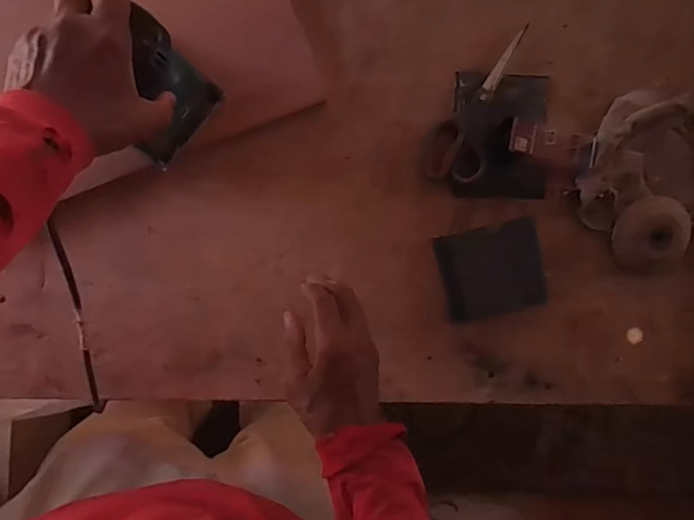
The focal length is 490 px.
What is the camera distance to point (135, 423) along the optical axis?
618 mm

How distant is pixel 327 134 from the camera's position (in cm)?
54.1

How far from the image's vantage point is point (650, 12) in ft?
1.897

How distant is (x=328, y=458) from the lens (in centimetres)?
38.7

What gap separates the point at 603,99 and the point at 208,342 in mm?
540

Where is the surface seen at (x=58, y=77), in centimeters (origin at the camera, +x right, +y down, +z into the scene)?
(-19.8, -12.5, 33.9)

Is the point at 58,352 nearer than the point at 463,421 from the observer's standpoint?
Yes

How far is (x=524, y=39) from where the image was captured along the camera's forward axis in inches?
22.17

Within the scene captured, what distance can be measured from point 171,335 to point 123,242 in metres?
0.114

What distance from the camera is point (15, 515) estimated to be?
1.594ft

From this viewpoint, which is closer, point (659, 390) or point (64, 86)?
point (64, 86)

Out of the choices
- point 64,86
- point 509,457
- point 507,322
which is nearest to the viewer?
point 64,86

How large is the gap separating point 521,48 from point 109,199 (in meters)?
0.485

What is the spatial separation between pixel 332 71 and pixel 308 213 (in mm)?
159

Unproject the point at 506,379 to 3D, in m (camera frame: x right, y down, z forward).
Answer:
(0.192, 0.144, 0.594)

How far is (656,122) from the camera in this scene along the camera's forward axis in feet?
1.928

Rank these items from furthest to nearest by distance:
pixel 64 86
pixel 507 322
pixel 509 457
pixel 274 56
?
pixel 509 457 → pixel 507 322 → pixel 274 56 → pixel 64 86

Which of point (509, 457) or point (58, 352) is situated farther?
point (509, 457)

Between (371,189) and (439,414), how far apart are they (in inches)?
42.23

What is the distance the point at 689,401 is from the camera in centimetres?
60.8

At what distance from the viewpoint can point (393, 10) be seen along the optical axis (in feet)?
1.816

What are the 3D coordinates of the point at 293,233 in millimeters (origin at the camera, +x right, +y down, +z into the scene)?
(-59, -29, 545)

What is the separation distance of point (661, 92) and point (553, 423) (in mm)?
1060
